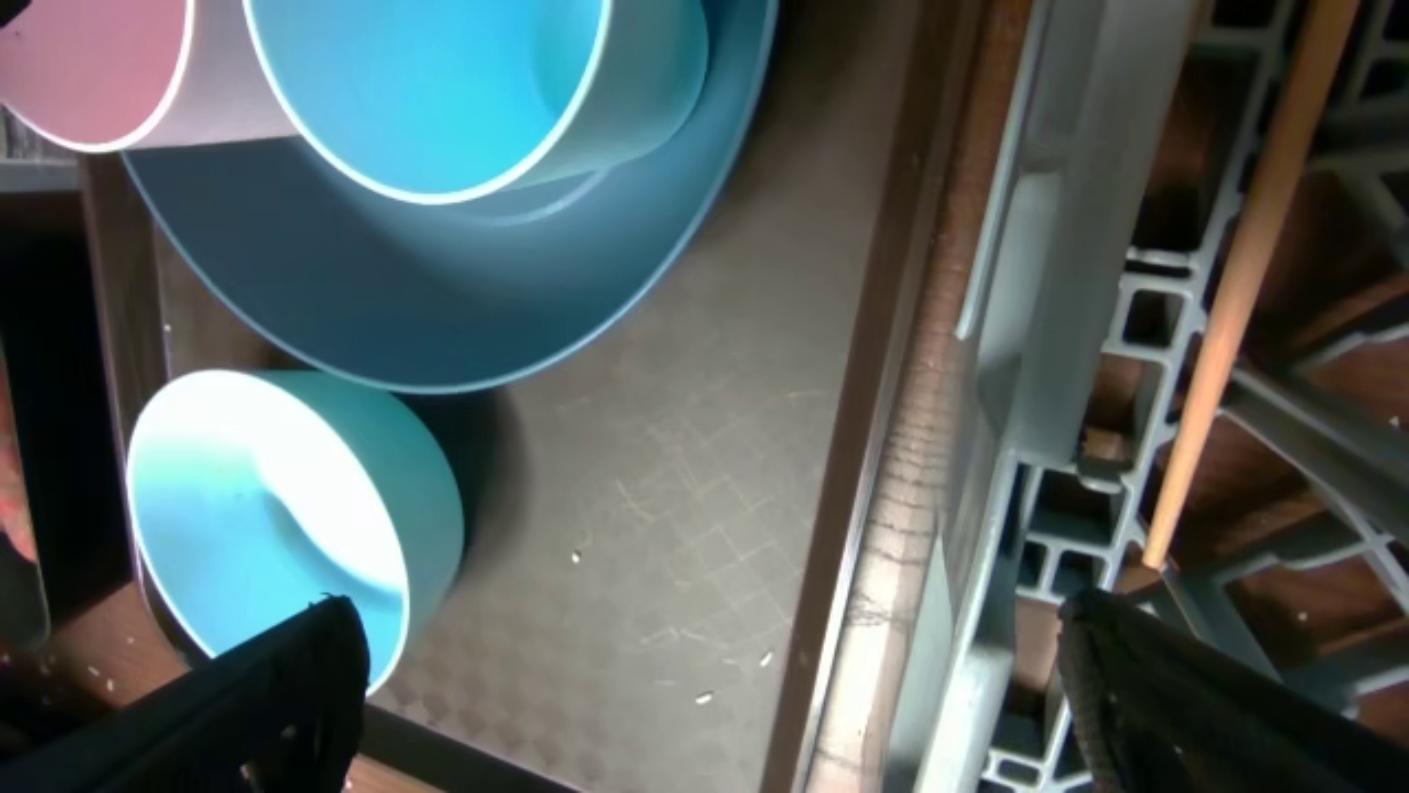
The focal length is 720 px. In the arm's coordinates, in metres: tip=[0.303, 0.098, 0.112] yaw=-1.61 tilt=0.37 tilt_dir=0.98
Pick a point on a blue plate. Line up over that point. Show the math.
Blue plate: pixel (428, 298)
Spot straight below the gripper: (830, 419)
Offset right in the picture ≈ -0.123 m
Offset up in the picture ≈ 0.031 m
Picture right, in the arm's axes = (cos(yaw), sin(yaw)) = (cos(-1.61), sin(-1.61)) = (-0.039, -0.999)
Picture up, in the arm's axes = (-sin(yaw), cos(yaw)) = (0.999, -0.039)
Move = offset right * picture right + offset up * picture up = -0.123 * (-0.039, -0.999) + 0.031 * (0.999, -0.039) = (0.036, 0.122) m
Target = tip + move = (0.303, 0.098) + (0.036, 0.122) = (0.339, 0.220) m
Length of the move = sqrt(0.036^2 + 0.122^2) = 0.127 m
Lined up before the move (within 0.02 m)? 0.127 >= 0.02, so no
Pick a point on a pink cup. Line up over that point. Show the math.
Pink cup: pixel (128, 73)
Spot straight below the gripper: (830, 419)
Offset right in the picture ≈ -0.156 m
Offset up in the picture ≈ 0.088 m
Picture right, in the arm's axes = (cos(yaw), sin(yaw)) = (cos(-1.61), sin(-1.61)) = (-0.039, -0.999)
Picture up, in the arm's axes = (-sin(yaw), cos(yaw)) = (0.999, -0.039)
Move = offset right * picture right + offset up * picture up = -0.156 * (-0.039, -0.999) + 0.088 * (0.999, -0.039) = (0.094, 0.152) m
Target = tip + move = (0.303, 0.098) + (0.094, 0.152) = (0.397, 0.250) m
Length of the move = sqrt(0.094^2 + 0.152^2) = 0.179 m
Lined up before the move (within 0.02 m)? 0.179 >= 0.02, so no
